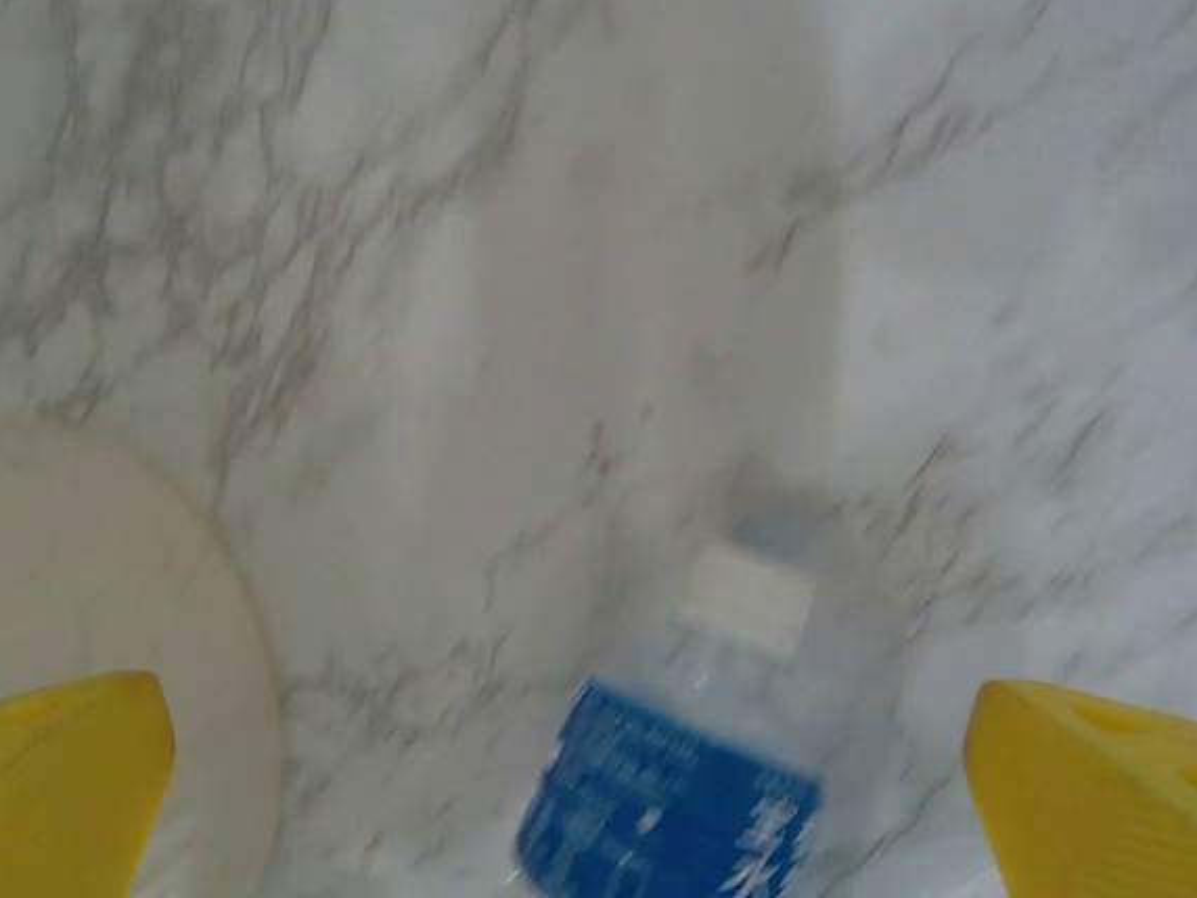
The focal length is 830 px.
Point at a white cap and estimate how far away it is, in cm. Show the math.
Pixel: (748, 595)
Edges: (693, 575), (806, 620)
Apparent size = √((806 - 693)² + (620 - 575)²) = 122 px
Actual size ≈ 3.2 cm
Distance from the camera = focal length · actual size / apparent size = 830 · 3.2 / 122 = 21.8 cm
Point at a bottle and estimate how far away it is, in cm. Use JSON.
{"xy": [720, 756], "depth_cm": 17.5}
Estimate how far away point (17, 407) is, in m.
0.31
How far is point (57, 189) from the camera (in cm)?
29.9
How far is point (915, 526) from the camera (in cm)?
21.3
